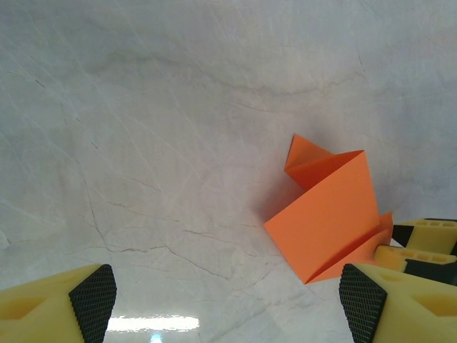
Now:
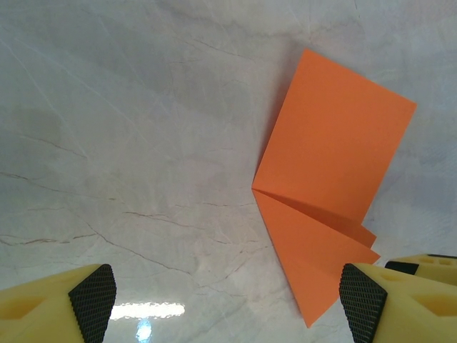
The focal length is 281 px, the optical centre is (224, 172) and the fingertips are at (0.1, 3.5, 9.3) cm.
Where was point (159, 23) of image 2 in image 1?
[212, 93]
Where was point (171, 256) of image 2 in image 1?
[214, 265]
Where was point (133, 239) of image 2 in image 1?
[189, 250]
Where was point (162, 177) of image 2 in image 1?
[210, 204]
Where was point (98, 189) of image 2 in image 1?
[167, 213]
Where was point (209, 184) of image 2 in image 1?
[243, 209]
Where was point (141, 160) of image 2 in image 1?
[196, 192]
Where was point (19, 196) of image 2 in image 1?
[119, 218]
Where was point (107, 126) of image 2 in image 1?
[175, 168]
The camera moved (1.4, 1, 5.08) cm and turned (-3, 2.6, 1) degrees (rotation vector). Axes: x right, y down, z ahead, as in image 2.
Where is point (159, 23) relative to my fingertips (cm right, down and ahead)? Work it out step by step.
Match in image 1: (212, 93)
Lens distortion: small
Corrected for the turn = (212, 93) rotated by (3, -2.6, -1) degrees = (197, 77)
Shift in y = 77 - 23 = 54 px
Pixels from centre = 77 - 172 = -95 px
Depth = (focal length × move down - pixels from centre × move ahead) / shift = (281 × 1 - (-95) × 5.08) / 54 = (281 - (-482.6)) / 54 = 763.6 / 54 = 14.1 cm
Right of the camera = (x - centre x) × depth / focal length = (159 - 224) × 14.1 / 281 = -3.3 cm
Down from the camera = (y - centre y) × depth / focal length = (23 - 172) × 14.1 / 281 = -7.5 cm
From the fingertips = (right, down, depth) - fingertips = (-3.3, -7.5, 14.1) - (0.1, 3.5, 9.3) = (-3.4, -11.0, 4.8) cm
Between the fingers? no
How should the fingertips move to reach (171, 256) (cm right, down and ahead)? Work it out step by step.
Match in image 1: (214, 265)
Lens distortion: small
Corrected for the turn = (214, 265) rotated by (3, -2.6, -1) degrees = (203, 249)
Shift in x = 203 - 171 = 32 px
Pixels from centre = 203 - 224 = -21 px
Depth = (focal length × move right - pixels from centre × move ahead) / shift = (281 × 1.4 - (-21) × 5.08) / 32 = (393.4 - (-106.68)) / 32 = 500.08 / 32 = 15.6 cm
Right of the camera = (x - centre x) × depth / focal length = (171 - 224) × 15.6 / 281 = -2.9 cm
Down from the camera = (y - centre y) × depth / focal length = (256 - 172) × 15.6 / 281 = 4.7 cm
From the fingertips = (right, down, depth) - fingertips = (-2.9, 4.7, 15.6) - (0.1, 3.5, 9.3) = (-3.0, 1.2, 6.3) cm
Between the fingers? no
